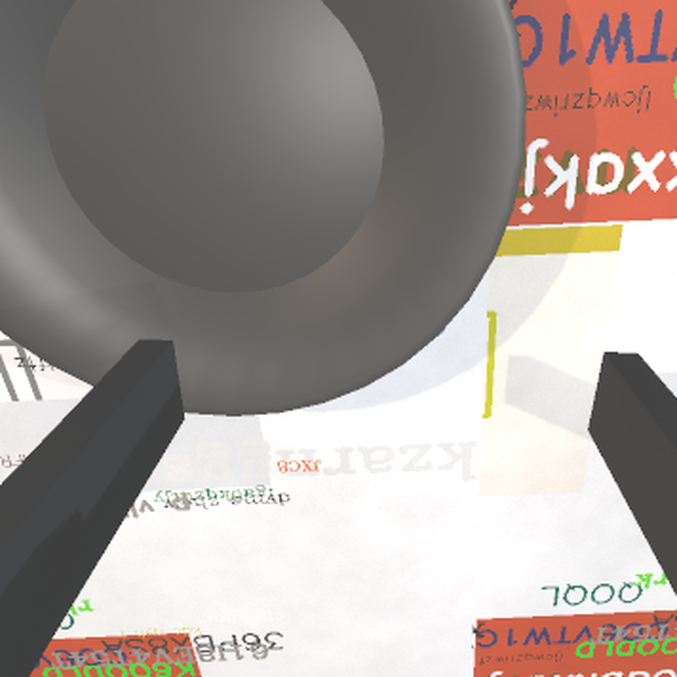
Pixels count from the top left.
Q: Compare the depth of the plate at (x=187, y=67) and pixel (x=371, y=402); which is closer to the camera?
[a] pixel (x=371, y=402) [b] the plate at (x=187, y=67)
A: b
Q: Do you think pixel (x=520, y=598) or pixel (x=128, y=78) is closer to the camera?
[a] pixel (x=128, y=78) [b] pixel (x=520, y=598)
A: a
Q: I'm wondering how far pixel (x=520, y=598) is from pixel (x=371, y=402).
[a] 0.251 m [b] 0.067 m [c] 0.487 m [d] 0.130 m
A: d
